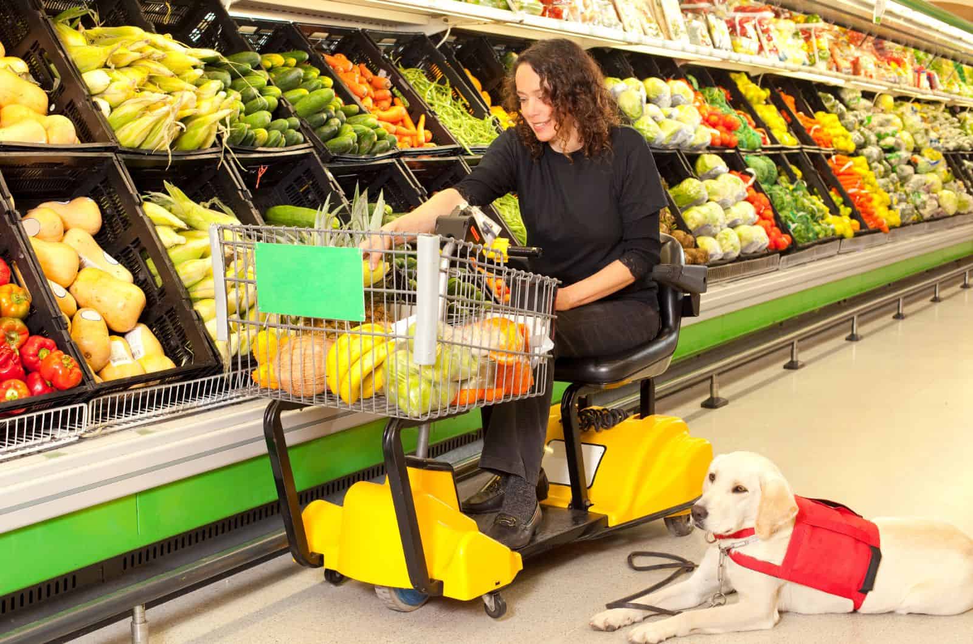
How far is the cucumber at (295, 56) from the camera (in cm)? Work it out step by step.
Edge pixels: (281, 54), (309, 56)
Real size ≈ 11.2 cm
Size in the image = √((309 - 281)² + (56 - 54)²) = 28 px
Focal length ≈ 1000 px
Distance from the camera = focal length · real size / size in the image = 1000 · 11.2 / 28 = 400.0 cm
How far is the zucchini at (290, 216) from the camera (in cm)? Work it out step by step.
Edge pixels: (264, 213), (316, 218)
Real size ≈ 17.9 cm
Size in the image = √((316 - 264)² + (218 - 213)²) = 52 px
Distance from the camera = focal length · real size / size in the image = 1000 · 17.9 / 52 = 344.2 cm
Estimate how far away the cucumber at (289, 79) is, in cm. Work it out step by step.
Edge pixels: (272, 79), (303, 79)
Real size ≈ 11.8 cm
Size in the image = 303 - 272 = 31 px
Distance from the camera = focal length · real size / size in the image = 1000 · 11.8 / 31 = 380.6 cm
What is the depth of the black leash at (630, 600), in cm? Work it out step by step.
Edge pixels: (605, 608), (696, 564)
Real size ≈ 29.6 cm
Size in the image = √((696 - 605)² + (608 - 564)²) = 101 px
Distance from the camera = focal length · real size / size in the image = 1000 · 29.6 / 101 = 293.1 cm
